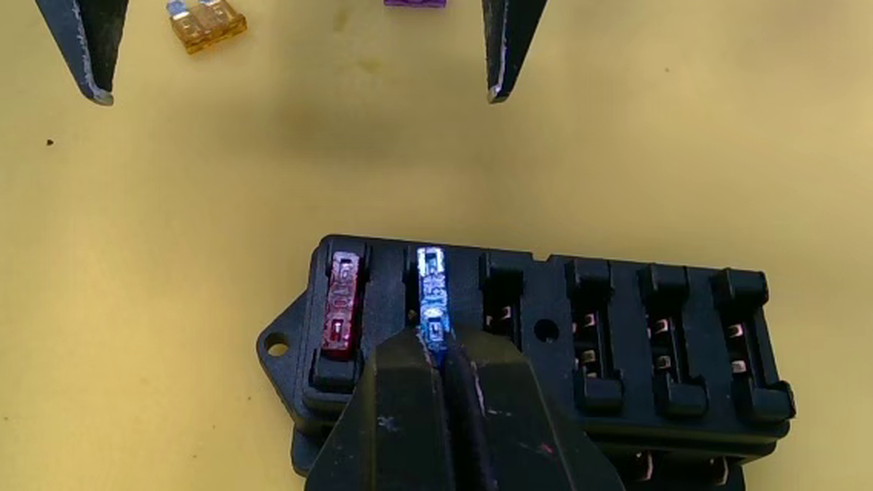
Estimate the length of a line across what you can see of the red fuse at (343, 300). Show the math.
Physical size ≈ 2.1 cm
Endpoints: (336, 360), (350, 253)
Size in pixels = √((350 - 336)² + (360 - 253)²) = 108 px
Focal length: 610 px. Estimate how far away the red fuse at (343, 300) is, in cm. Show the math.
Depth = focal length × physical size / size in pixels = 610 × 2.1 / 108 = 11.9 cm
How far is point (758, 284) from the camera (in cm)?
11.9
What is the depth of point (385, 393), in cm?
7.2
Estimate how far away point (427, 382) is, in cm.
7.5
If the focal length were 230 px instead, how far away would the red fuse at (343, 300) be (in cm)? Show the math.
Depth = focal length × physical size / size in pixels = 230 × 2.1 / 108 = 4.5 cm
